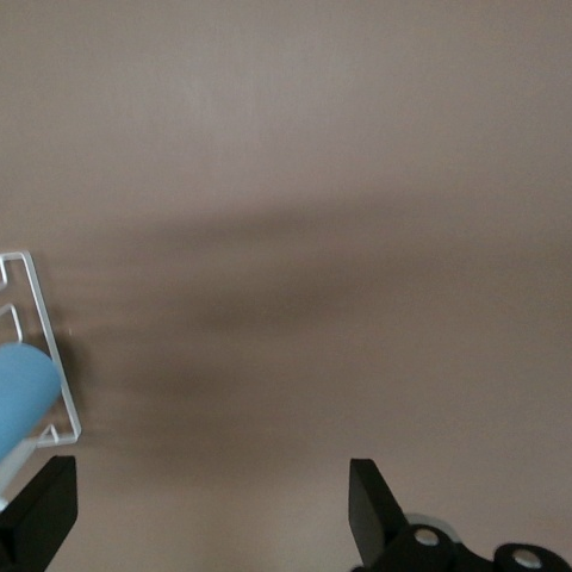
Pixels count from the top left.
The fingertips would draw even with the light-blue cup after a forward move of twenty-five centimetres.
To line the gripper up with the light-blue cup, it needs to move twenty centimetres to the left.
